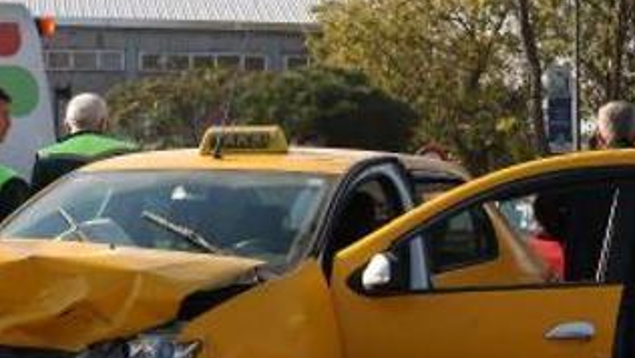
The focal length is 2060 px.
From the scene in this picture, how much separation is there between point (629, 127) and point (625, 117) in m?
0.08

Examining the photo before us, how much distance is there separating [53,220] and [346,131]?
53.0m

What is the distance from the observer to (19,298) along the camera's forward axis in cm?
735

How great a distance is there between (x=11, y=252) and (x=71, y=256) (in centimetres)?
23

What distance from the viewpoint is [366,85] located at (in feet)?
210

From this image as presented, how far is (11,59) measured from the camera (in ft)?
40.9

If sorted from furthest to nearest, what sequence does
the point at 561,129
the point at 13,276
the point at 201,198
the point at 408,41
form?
the point at 408,41
the point at 561,129
the point at 201,198
the point at 13,276

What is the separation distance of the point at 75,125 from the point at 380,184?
254 centimetres

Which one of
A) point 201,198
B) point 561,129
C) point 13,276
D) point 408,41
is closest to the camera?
point 13,276

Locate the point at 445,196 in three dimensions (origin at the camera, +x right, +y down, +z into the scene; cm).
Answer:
(53, 7, 862)

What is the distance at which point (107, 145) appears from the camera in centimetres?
1085

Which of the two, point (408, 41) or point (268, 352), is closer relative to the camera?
point (268, 352)

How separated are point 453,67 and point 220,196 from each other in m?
51.6

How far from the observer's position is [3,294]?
7.36 metres

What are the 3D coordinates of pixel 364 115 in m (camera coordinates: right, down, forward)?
(1.43, -1.92, 62.63)

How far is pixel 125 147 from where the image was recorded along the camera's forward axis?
1114 centimetres

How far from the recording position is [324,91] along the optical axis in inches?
2498

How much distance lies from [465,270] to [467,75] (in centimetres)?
5057

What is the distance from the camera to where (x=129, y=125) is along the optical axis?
71688 millimetres

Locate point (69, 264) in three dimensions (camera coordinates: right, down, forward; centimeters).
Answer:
(-88, 31, 742)

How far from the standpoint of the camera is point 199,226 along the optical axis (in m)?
8.85

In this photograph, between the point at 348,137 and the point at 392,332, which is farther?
the point at 348,137

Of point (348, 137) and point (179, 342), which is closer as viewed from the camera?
point (179, 342)
